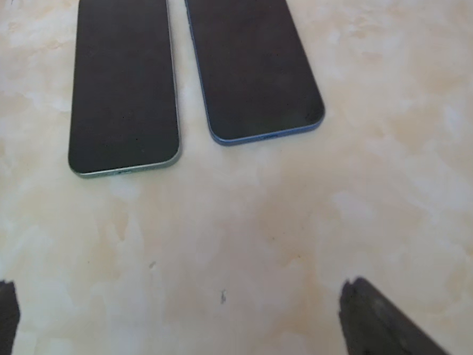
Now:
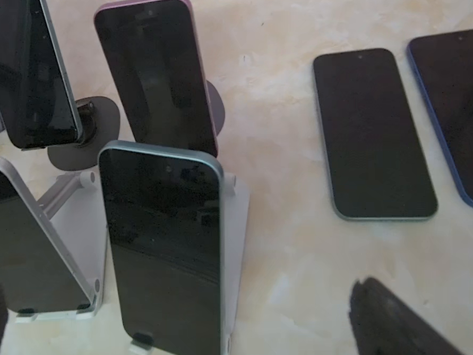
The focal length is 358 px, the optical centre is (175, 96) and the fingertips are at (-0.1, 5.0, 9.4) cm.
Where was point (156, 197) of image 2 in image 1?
out of view
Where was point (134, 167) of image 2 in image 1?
out of view
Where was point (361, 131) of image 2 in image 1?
[114, 71]
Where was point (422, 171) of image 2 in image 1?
[171, 110]
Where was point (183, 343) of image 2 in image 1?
out of view
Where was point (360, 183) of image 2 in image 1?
[101, 130]
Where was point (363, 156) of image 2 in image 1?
[111, 99]
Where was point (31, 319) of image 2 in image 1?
out of view
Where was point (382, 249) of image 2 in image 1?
[117, 207]
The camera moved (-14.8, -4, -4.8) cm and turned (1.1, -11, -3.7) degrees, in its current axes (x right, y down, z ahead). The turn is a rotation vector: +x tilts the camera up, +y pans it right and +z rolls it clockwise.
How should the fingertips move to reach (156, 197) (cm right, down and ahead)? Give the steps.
In image 1: out of view, so can't triangulate
Depth: about 19.4 cm
Right of the camera: about -1.1 cm
Down from the camera: about 5.1 cm
From the fingertips = (right, down, depth) - fingertips = (-1.1, 5.1, 19.4) - (-0.1, 5.0, 9.4) = (-1.0, 0.1, 10.0) cm
Between the fingers? no
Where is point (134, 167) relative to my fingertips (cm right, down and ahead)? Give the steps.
In image 1: out of view, so can't triangulate
Depth: about 19.2 cm
Right of the camera: about -2.2 cm
Down from the camera: about 3.5 cm
From the fingertips = (right, down, depth) - fingertips = (-2.2, 3.5, 19.2) - (-0.1, 5.0, 9.4) = (-2.1, -1.5, 9.8) cm
Between the fingers? no
